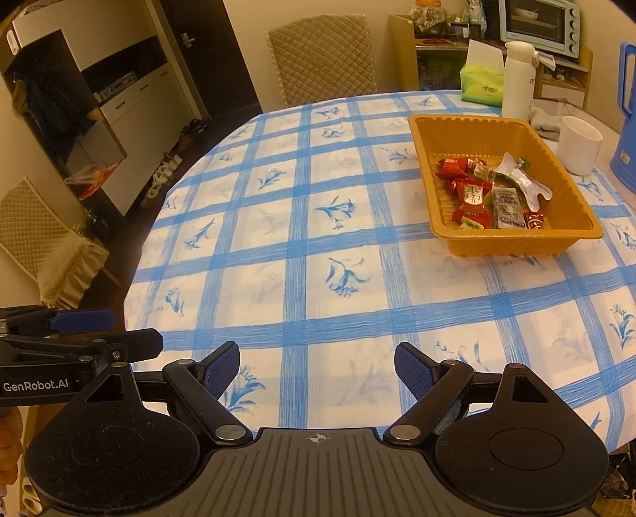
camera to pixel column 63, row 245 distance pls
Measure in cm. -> 131.1 cm
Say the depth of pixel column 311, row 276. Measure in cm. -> 34.9 cm
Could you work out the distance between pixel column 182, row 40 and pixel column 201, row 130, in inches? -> 43.1 in
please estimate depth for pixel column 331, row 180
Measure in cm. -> 45.1 cm
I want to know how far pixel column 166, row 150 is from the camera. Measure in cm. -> 235.8 cm
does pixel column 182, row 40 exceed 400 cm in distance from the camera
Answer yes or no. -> no
